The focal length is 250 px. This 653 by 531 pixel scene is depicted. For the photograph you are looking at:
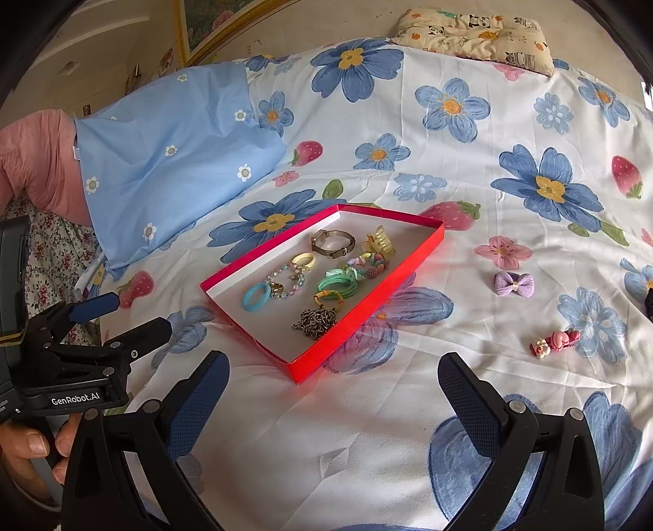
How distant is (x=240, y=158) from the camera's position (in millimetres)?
641

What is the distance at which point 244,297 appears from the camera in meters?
0.30

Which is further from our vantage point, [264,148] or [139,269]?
[264,148]

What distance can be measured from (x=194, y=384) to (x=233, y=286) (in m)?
0.28

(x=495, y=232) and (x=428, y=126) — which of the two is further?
(x=428, y=126)

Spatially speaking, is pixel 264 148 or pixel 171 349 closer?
pixel 171 349

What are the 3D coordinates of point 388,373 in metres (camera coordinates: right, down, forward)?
(0.044, 0.071, 0.180)

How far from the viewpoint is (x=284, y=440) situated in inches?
5.45

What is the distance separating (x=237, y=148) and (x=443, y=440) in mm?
803

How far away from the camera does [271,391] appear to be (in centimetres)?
17.7

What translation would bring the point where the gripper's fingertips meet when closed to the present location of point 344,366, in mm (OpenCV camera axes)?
(9, 33, 67)

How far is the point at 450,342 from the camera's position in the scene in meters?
0.19

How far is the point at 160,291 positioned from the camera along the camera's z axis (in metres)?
0.37

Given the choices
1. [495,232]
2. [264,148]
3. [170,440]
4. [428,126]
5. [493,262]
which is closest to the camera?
[170,440]

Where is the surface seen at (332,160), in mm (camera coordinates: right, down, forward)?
(4, -331, 644)

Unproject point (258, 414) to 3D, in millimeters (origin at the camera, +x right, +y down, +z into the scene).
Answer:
(-52, 97, 158)

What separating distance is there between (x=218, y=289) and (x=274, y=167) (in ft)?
1.83

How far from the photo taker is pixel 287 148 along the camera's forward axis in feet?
2.43

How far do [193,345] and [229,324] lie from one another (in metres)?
0.05

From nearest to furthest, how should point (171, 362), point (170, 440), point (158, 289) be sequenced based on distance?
point (170, 440) → point (171, 362) → point (158, 289)

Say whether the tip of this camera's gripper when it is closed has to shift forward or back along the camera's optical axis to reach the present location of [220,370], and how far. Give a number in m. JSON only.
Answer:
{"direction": "back", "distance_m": 0.032}

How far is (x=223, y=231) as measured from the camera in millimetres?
505

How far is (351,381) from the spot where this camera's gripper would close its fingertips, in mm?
67

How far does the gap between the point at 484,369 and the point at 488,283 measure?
0.393 feet

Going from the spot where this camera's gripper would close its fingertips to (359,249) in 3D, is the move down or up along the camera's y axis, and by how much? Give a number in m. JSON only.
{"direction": "up", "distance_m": 0.079}

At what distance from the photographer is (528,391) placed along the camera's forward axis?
0.13 m

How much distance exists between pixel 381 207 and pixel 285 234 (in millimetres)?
201
